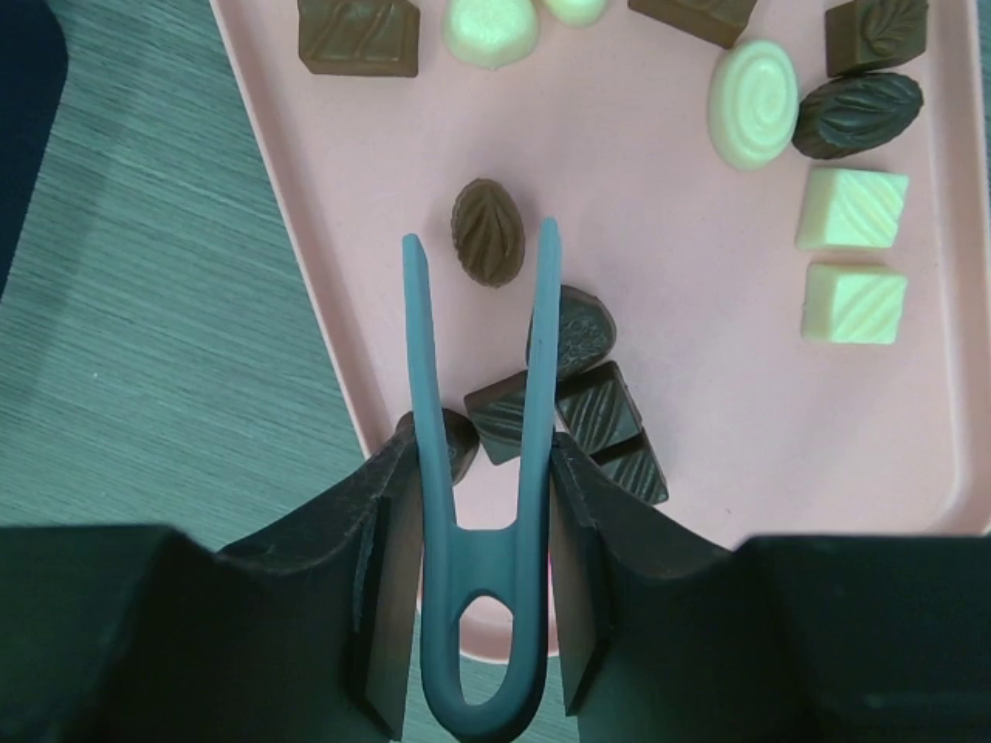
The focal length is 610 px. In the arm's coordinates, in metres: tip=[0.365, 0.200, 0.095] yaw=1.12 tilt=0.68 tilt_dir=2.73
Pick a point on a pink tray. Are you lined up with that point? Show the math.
Pink tray: at (782, 434)
Going straight down, the gripper lands at: (495, 387)
Error right in the image ≈ 0.106 m
Error up in the image ≈ -0.019 m
Image right, in the arm's axes = (cos(yaw), sin(yaw)) = (cos(1.12), sin(1.12)) = (0.436, 0.900)
Image up, in the arm's axes = (-sin(yaw), cos(yaw)) = (-0.900, 0.436)
Move = error right × image right + error up × image up = 0.106 × (0.436, 0.900) + (-0.019) × (-0.900, 0.436) = (0.063, 0.087) m
Goal = tip + move = (0.365, 0.200) + (0.063, 0.087) = (0.428, 0.287) m
Distance to move = √(0.063² + 0.087²) = 0.107 m
Lined up (within 0.02 m)? 0.107 ≥ 0.02, so no
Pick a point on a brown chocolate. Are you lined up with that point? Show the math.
Brown chocolate: at (349, 37)
Going straight down, the gripper lands at: (495, 387)
Error right in the image ≈ -0.044 m
Error up in the image ≈ 0.109 m
Image right, in the arm's axes = (cos(yaw), sin(yaw)) = (cos(1.12), sin(1.12)) = (0.436, 0.900)
Image up, in the arm's axes = (-sin(yaw), cos(yaw)) = (-0.900, 0.436)
Move = error right × image right + error up × image up = -0.044 × (0.436, 0.900) + 0.109 × (-0.900, 0.436) = (-0.117, 0.008) m
Goal = tip + move = (0.365, 0.200) + (-0.117, 0.008) = (0.248, 0.208) m
Distance to move = √((-0.117)² + 0.008²) = 0.117 m
Lined up (within 0.02 m)? 0.117 ≥ 0.02, so no
